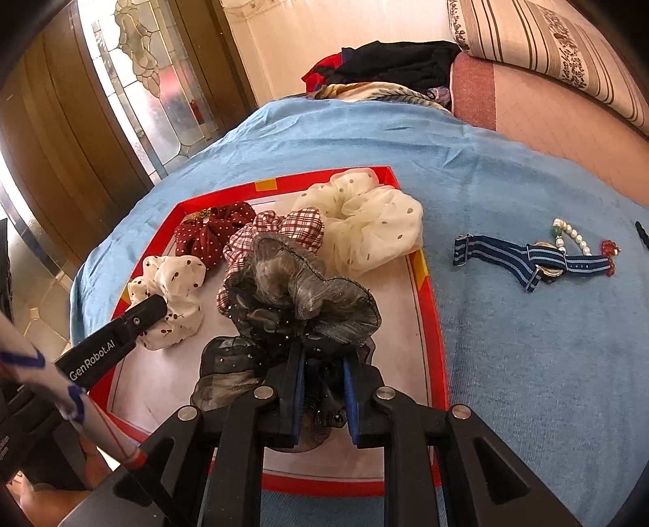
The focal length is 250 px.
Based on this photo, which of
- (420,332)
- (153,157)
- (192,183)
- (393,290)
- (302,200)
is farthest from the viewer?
(153,157)

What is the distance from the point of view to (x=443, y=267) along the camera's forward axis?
7.05 inches

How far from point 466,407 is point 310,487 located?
0.090 m

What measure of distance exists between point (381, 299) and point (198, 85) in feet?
3.518

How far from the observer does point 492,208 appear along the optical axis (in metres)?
0.205

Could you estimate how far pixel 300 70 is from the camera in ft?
2.525

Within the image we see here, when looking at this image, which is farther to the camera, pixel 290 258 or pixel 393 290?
pixel 393 290

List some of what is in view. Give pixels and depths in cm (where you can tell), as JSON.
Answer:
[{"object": "cream dotted scrunchie", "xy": [365, 223], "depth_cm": 16.4}, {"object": "red-rimmed tray", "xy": [436, 324], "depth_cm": 11.8}, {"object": "sleeve", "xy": [61, 389]}, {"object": "striped blue strap", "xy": [540, 260]}, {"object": "white cherry-print scrunchie", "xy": [170, 292], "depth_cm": 15.9}, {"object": "pearl bracelet", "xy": [568, 235]}]

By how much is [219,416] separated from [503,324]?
0.178m

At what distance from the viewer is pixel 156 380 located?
0.156m

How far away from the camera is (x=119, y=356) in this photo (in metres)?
0.085

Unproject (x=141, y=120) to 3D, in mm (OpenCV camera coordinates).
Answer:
(-631, -565, 569)

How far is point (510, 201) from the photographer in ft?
0.680

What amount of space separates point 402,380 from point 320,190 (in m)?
0.166

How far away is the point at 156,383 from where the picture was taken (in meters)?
0.155

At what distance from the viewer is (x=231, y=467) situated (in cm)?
4.6

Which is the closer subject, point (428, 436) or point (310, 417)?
point (428, 436)

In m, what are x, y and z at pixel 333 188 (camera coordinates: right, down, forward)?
(0.011, -0.082, 0.211)
